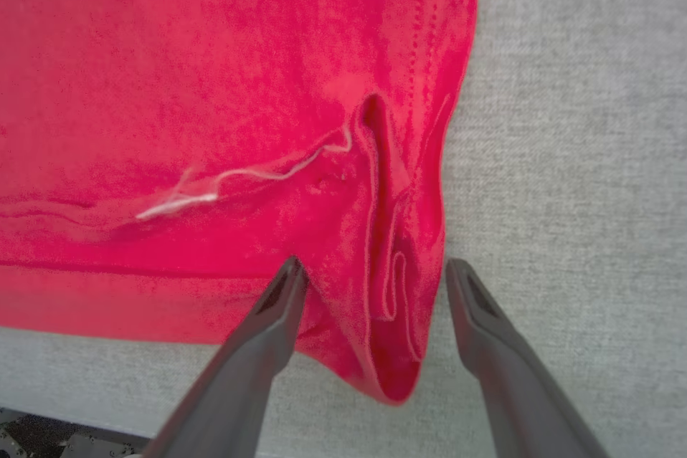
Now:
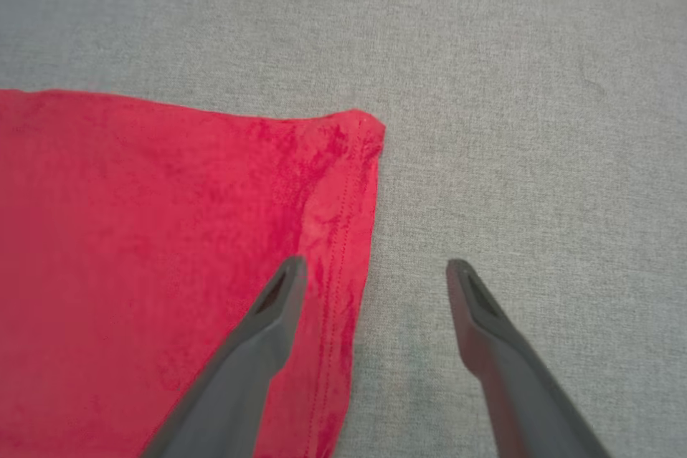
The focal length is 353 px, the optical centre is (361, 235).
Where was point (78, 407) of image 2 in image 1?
[68, 108]
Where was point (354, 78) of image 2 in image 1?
out of view
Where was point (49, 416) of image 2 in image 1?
[36, 129]
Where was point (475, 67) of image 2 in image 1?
out of view
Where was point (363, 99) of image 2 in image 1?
out of view
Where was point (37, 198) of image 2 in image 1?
out of view
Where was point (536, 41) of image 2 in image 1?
out of view
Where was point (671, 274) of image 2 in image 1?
out of view
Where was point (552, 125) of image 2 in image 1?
out of view
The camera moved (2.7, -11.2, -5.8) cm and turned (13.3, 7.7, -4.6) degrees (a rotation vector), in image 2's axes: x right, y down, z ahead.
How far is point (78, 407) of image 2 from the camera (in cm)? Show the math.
Same point in image 1: (68, 108)
Lens distortion: too large to triangulate
Estimated depth ≈ 17.0 cm
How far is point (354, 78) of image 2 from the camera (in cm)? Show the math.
Same point in image 1: out of view, so can't triangulate
Estimated depth ≈ 21.6 cm
